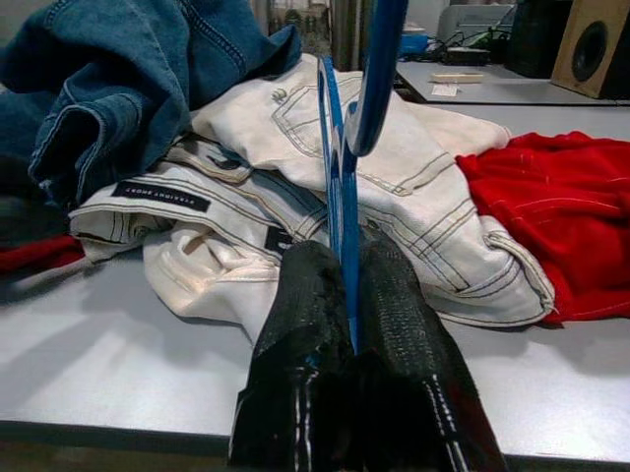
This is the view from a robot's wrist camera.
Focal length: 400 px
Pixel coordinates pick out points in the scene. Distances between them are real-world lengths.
Point (x=423, y=263) lies at a distance from point (x=110, y=19) of about 25.6cm.
From where the picture was taken, point (x=110, y=19) is about 26.4cm away.
Point (x=164, y=154) has a depth from the camera of 28.7cm.
Point (x=164, y=154) and point (x=388, y=152) are 16.2cm apart.
Point (x=388, y=152) is at a depth of 29.2cm.
Looking through the camera, point (x=423, y=263) is about 21.0cm away.
Between point (x=299, y=293) and point (x=206, y=302), the lens is nearest to point (x=299, y=293).
